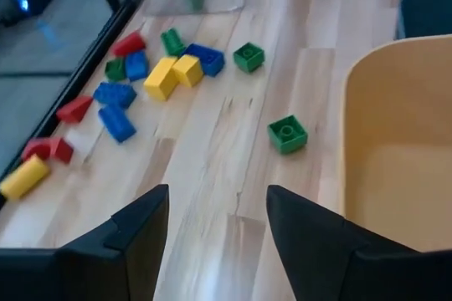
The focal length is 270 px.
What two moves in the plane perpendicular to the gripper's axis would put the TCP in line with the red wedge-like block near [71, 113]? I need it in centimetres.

Left by 20.2 centimetres and down by 3.0 centimetres.

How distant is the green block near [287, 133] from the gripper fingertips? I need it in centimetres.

~21.6 centimetres.

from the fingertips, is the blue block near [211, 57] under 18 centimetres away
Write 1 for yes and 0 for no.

0

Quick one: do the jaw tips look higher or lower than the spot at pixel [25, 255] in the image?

Higher.

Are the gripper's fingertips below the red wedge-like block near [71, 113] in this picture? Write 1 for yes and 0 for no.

1.

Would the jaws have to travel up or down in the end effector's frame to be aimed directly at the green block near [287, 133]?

Down.

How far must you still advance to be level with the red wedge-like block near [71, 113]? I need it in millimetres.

~319 millimetres.

